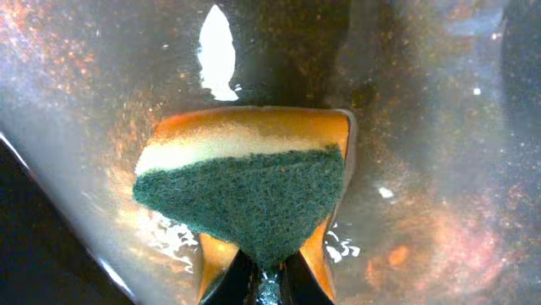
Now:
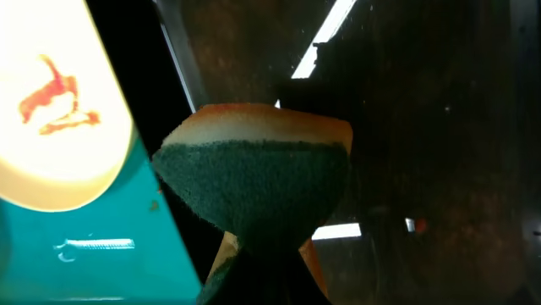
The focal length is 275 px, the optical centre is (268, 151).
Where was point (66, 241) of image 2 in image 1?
out of view
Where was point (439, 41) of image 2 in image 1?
out of view
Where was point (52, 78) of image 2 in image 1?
out of view
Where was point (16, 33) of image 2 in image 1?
out of view
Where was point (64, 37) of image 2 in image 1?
out of view
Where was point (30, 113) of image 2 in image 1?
out of view
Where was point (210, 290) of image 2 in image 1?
on the gripper
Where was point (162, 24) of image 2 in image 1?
out of view
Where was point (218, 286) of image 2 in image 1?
on the gripper
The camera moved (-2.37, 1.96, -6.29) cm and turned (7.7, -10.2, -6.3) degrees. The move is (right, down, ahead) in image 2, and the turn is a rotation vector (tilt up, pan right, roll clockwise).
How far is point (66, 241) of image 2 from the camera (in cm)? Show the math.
In image 1: out of view, so can't triangulate
Estimated depth ≈ 23.4 cm
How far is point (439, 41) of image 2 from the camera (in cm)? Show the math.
In image 1: out of view, so can't triangulate
Estimated depth ≈ 12.3 cm
